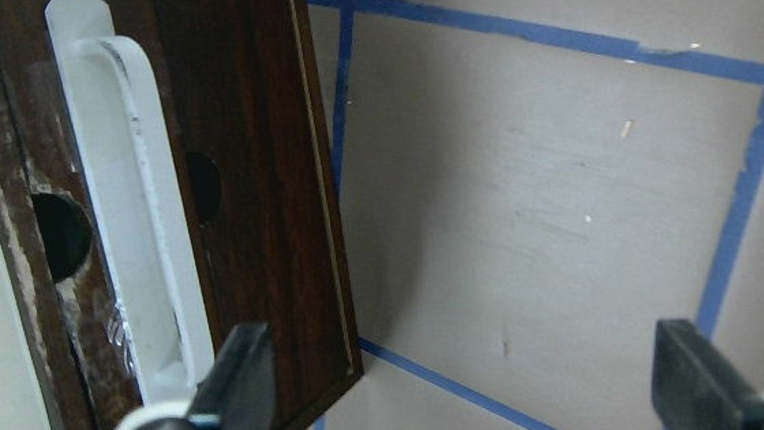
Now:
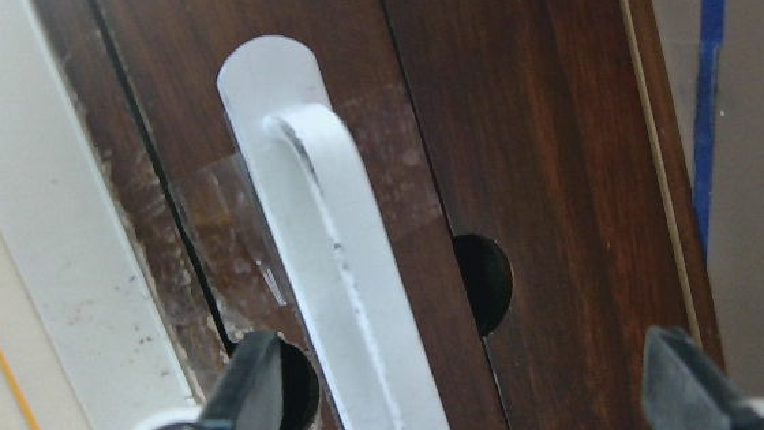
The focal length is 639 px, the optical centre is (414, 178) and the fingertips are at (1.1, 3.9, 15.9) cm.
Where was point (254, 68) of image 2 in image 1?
[71, 7]
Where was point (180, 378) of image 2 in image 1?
out of view
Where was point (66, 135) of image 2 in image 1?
out of view
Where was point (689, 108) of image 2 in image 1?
[331, 99]
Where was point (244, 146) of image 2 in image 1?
[59, 57]
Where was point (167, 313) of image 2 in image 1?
out of view
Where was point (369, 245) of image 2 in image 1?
[155, 122]
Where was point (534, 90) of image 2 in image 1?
[241, 68]
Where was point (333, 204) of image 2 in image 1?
[135, 92]
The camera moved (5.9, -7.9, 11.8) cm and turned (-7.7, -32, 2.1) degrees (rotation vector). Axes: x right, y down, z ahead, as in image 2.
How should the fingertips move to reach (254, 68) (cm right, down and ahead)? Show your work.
In image 1: (71, 7)
Lens distortion: small
Without the rotation = (71, 7) rotated by (7.7, 32, -2.1) degrees = (444, -58)
Shift in x = 444 − 254 = 190 px
Pixels from centre = 444 − 414 = 30 px
Depth = (focal length × move right − pixels from centre × move ahead) / shift = (639 × 5.9 − 30 × 11.8) / 190 = (3770.1 − 354) / 190 = 3416.1 / 190 = 18.0 cm
Right of the camera = (x − centre x) × depth / focal length = (254 − 414) × 18.0 / 639 = -4.5 cm
Down from the camera = (y − centre y) × depth / focal length = (68 − 178) × 18.0 / 639 = -3.1 cm
From the fingertips = (right, down, depth) − fingertips = (-4.5, -3.1, 18.0) − (1.1, 3.9, 15.9) = (-5.6, -7.0, 2.1) cm
Would closing now pinch that exact spot? no
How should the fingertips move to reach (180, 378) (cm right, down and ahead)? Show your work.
In image 1: out of view, so can't triangulate
Depth ≈ 18.7 cm
Right of the camera = (x − centre x) × depth / focal length = (180 − 414) × 18.7 / 639 = -6.8 cm
Down from the camera = (y − centre y) × depth / focal length = (378 − 178) × 18.7 / 639 = 5.9 cm
From the fingertips = (right, down, depth) − fingertips = (-6.8, 5.9, 18.7) − (1.1, 3.9, 15.9) = (-7.9, 2.0, 2.8) cm
Would closing now pinch that exact spot? no
